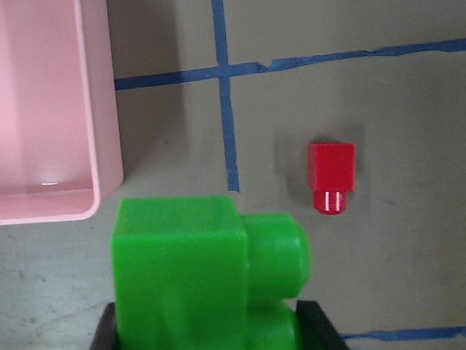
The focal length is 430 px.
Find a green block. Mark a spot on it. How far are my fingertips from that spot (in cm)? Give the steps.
Where the fingertips would meet: pixel (212, 326), depth ≈ 16.0 cm
Green block: pixel (206, 274), depth ≈ 11.8 cm
Forward = object depth - fingertip depth = 11.8 - 16.0 = -4.2 cm
Right of the fingertips ≈ -0.5 cm
Down from the fingertips ≈ -3.0 cm
Total distance = sqrt(forward^2 + right^2 + down^2) = sqrt((-4.2)^2 + (-0.5)^2 + (-3.0)^2) = 5.2 cm
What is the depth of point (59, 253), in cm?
40.2
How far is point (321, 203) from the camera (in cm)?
34.7
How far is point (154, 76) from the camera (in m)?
0.380
